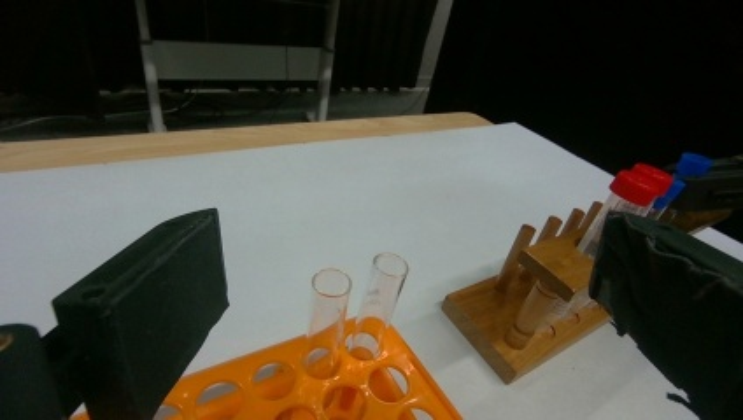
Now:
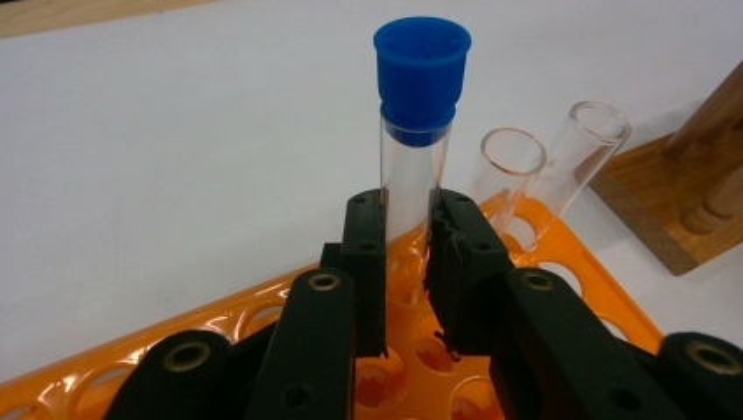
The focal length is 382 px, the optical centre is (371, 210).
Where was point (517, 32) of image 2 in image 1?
[399, 193]
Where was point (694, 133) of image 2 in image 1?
[510, 273]
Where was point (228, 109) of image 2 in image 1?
hidden
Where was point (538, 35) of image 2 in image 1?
[415, 197]
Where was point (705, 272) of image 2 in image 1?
[528, 380]
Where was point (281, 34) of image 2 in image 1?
[208, 185]
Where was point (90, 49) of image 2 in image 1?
[29, 188]
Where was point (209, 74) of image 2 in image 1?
[139, 214]
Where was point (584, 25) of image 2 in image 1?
[449, 191]
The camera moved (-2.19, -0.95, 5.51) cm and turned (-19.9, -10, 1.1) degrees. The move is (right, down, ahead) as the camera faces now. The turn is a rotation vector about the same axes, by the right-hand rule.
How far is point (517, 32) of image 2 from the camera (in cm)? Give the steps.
In image 1: (399, 193)
Lens distortion: small
Without the rotation = (399, 193) rotated by (19.9, 10, -1.1) degrees = (472, 48)
Disparity in x = 472 - 517 = -45 px
Pixels from centre = 472 - 371 = 101 px
Depth = (focal length × move right - pixels from centre × move ahead) / disparity = (382 × (-2.19) - 101 × 5.51) / (-45) = (-836.58 - 556.51) / (-45) = -1393.09 / (-45) = 31.0 cm
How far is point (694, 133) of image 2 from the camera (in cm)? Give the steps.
In image 1: (510, 273)
Lens distortion: small
Without the rotation = (510, 273) rotated by (19.9, 10, -1.1) degrees = (593, 135)
Disparity in x = 593 - 694 = -101 px
Pixels from centre = 593 - 371 = 222 px
Depth = (focal length × move right - pixels from centre × move ahead) / disparity = (382 × (-2.19) - 222 × 5.51) / (-101) = (-836.58 - 1223.22) / (-101) = -2059.8 / (-101) = 20.4 cm
